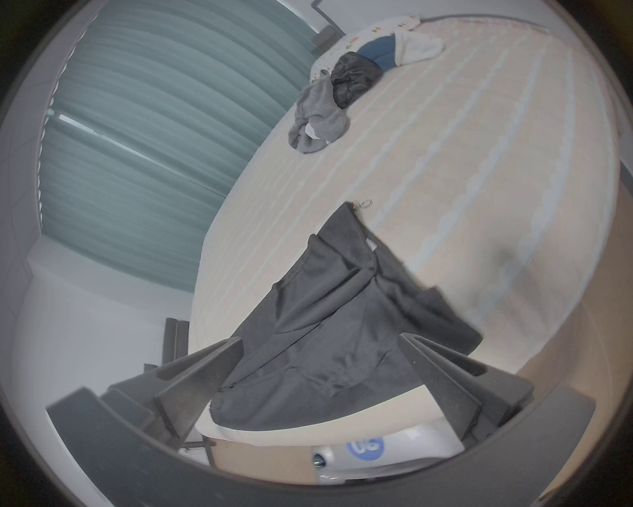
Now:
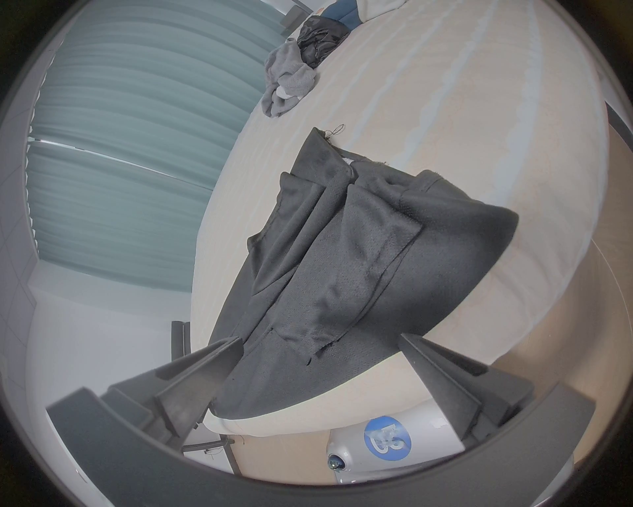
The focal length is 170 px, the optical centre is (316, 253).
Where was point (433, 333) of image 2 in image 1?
[413, 393]
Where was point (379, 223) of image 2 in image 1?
[391, 323]
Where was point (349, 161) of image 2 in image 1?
[373, 247]
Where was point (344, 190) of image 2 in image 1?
[368, 281]
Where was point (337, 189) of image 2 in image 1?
[361, 278]
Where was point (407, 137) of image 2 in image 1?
[425, 241]
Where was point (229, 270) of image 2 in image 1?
[244, 296]
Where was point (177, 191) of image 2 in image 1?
[189, 193]
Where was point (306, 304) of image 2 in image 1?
[327, 358]
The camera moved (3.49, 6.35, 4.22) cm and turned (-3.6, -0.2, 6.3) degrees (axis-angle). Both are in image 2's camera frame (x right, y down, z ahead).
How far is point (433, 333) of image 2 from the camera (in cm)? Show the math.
Same point in image 1: (413, 393)
Lens distortion: too large to triangulate
Depth ≈ 7.9 cm
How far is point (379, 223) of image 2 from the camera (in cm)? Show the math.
Same point in image 1: (391, 323)
Lens distortion: too large to triangulate
Depth ≈ 10.0 cm
